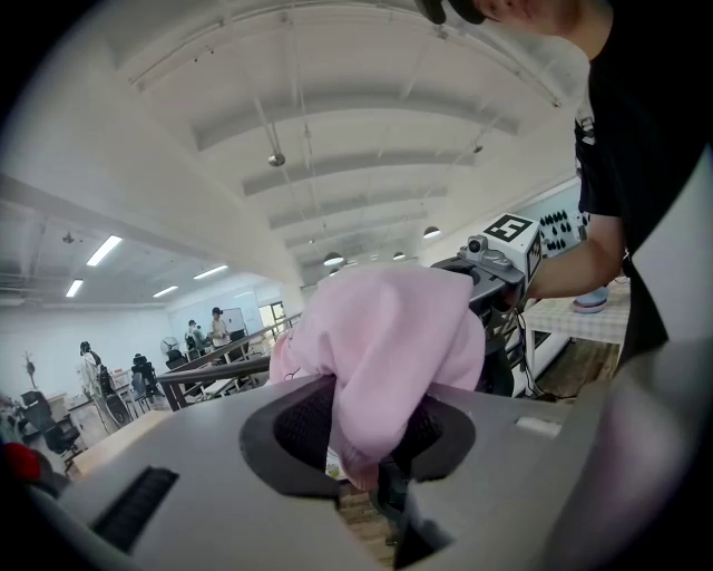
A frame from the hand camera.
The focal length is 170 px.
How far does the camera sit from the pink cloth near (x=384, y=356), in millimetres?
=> about 82mm
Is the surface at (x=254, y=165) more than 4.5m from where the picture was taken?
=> no
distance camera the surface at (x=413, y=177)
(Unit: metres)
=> about 3.932m
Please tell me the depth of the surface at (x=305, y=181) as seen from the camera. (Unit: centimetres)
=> about 323.5cm
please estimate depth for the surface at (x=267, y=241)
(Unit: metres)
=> about 4.316m
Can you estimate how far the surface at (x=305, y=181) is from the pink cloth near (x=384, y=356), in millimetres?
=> about 4065mm
